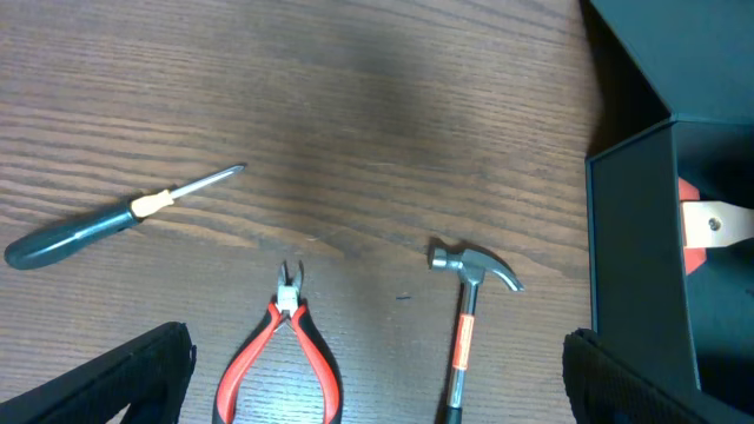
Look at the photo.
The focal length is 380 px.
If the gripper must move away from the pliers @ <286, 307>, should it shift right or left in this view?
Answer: right
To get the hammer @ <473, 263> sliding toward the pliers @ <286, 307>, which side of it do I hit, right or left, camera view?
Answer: right
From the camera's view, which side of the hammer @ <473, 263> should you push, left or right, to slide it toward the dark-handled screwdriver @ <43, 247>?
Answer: right
